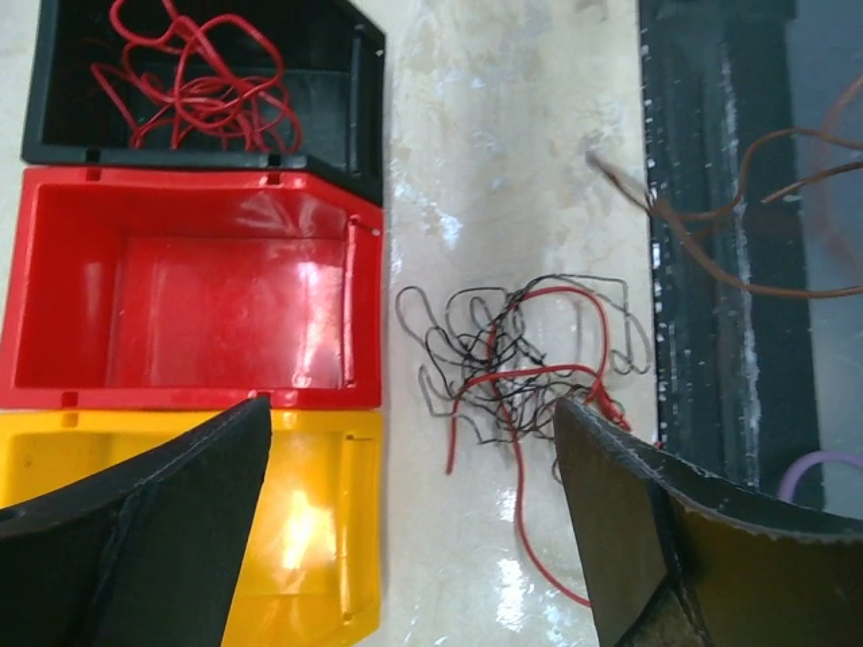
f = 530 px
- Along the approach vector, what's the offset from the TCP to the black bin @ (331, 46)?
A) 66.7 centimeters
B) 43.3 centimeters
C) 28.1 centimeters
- C
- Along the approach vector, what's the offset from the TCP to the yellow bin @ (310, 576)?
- 1.7 centimeters
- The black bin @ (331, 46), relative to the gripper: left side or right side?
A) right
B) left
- B
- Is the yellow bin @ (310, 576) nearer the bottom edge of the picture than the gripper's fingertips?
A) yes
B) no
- A
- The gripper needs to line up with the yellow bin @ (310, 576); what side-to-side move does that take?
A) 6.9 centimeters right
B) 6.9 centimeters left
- B
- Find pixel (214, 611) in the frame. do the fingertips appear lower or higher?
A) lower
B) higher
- B
